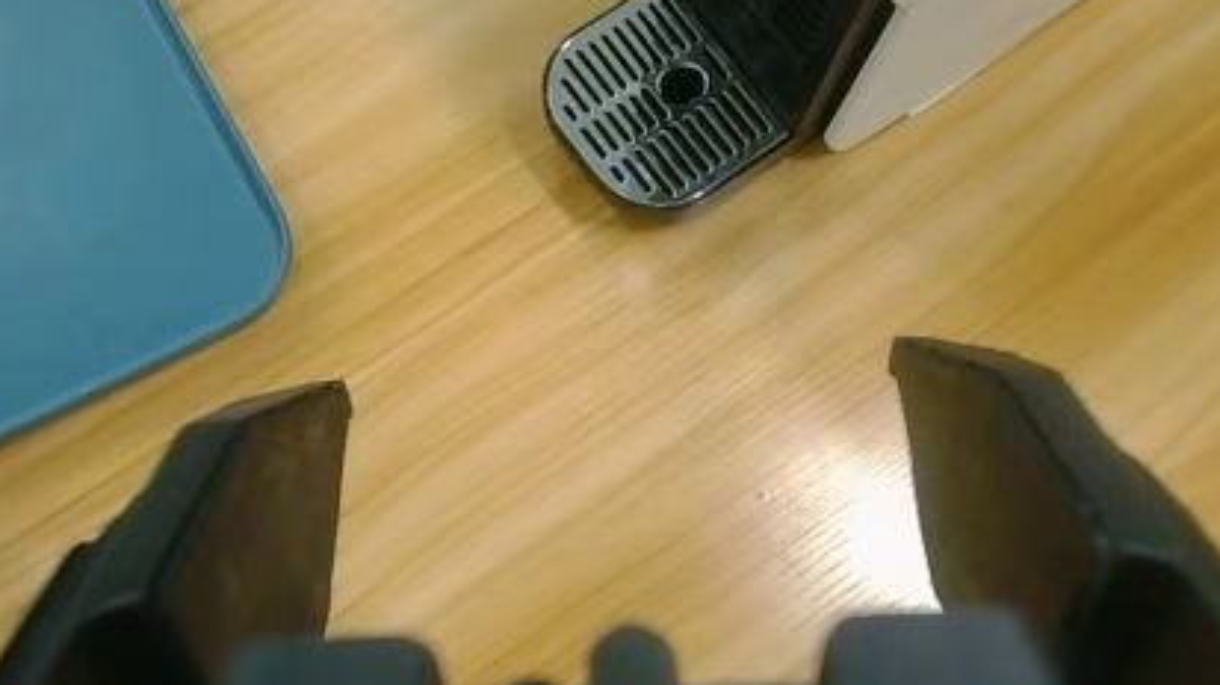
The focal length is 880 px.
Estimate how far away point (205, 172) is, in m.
0.34
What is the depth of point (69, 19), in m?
0.35
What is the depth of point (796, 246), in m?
0.36
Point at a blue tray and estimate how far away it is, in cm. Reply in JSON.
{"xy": [13, 205], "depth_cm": 33.5}
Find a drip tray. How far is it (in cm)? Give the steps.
Position in the image: (651, 101)
Endpoints: (585, 26), (720, 187)
Size in pixels = sqrt((720 - 585)^2 + (187 - 26)^2) = 210 px
True size: about 8.3 cm
Depth = focal length * true size / size in pixels = 880 * 8.3 / 210 = 34.8 cm
